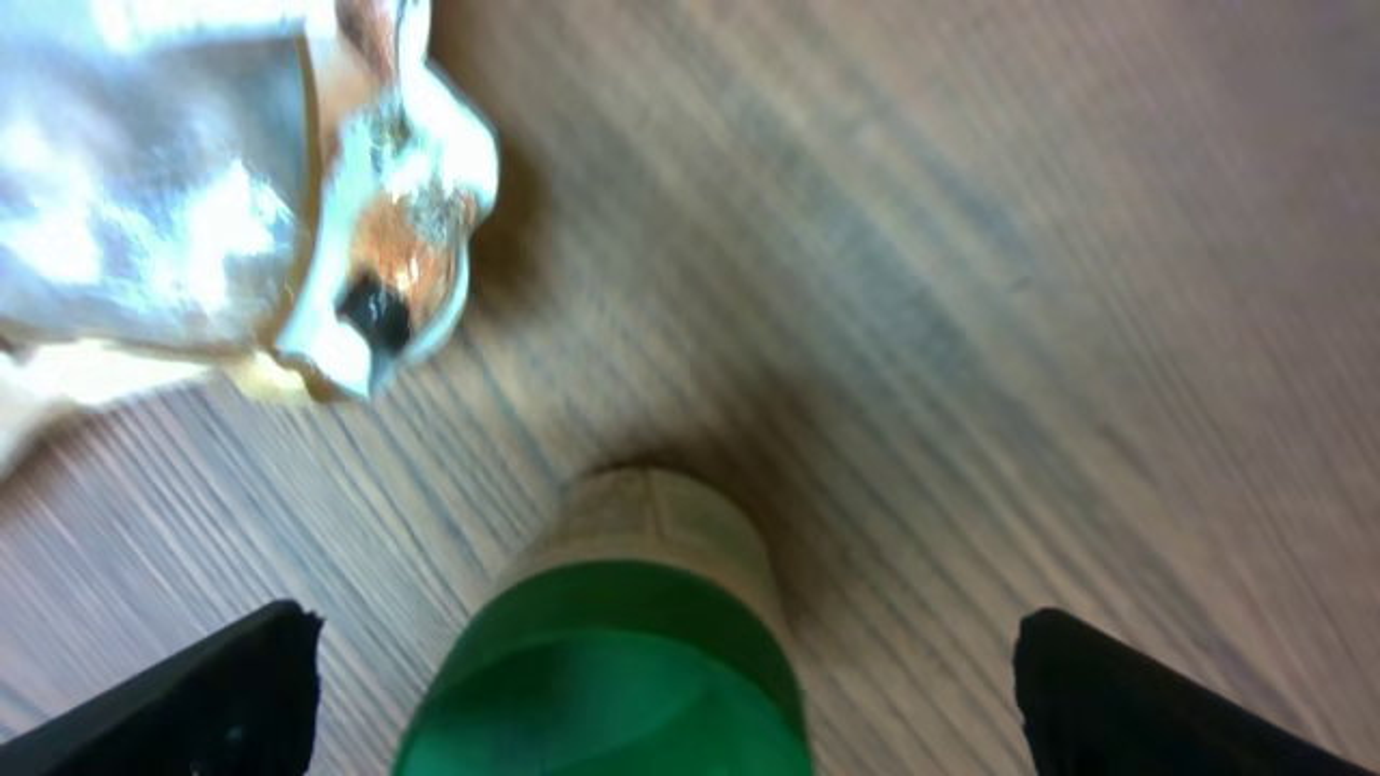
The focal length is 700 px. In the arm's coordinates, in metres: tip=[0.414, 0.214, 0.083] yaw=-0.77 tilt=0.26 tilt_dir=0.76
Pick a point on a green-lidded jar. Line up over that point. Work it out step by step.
Green-lidded jar: pixel (615, 675)
Spot straight below the gripper: (682, 605)
Error right in the picture ≈ -0.009 m
Error up in the picture ≈ -0.006 m
Picture right, in the arm's axes = (cos(yaw), sin(yaw)) = (cos(-0.77), sin(-0.77)) = (0.718, -0.696)
Picture up, in the arm's axes = (-sin(yaw), cos(yaw)) = (0.696, 0.718)
Move = error right × picture right + error up × picture up = -0.009 × (0.718, -0.696) + (-0.006) × (0.696, 0.718) = (-0.011, 0.002) m
Target = tip + move = (0.414, 0.214) + (-0.011, 0.002) = (0.403, 0.216) m
Distance to move = √((-0.011)² + 0.002²) = 0.011 m
Lined up before the move (within 0.02 m)? 0.011 < 0.02, so yes
